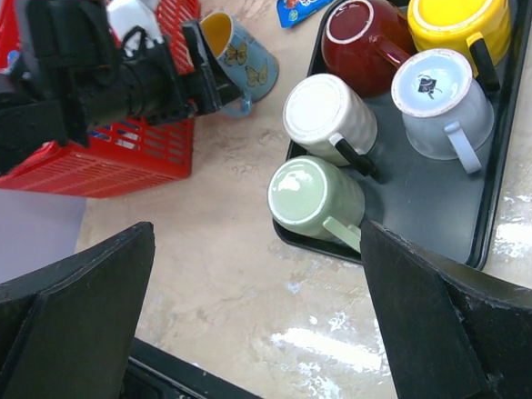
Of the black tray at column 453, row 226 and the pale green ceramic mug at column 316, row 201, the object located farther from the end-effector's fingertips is the black tray.
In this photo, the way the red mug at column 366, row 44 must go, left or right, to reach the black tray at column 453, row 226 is right.
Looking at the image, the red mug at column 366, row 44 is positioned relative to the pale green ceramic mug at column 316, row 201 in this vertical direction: up.
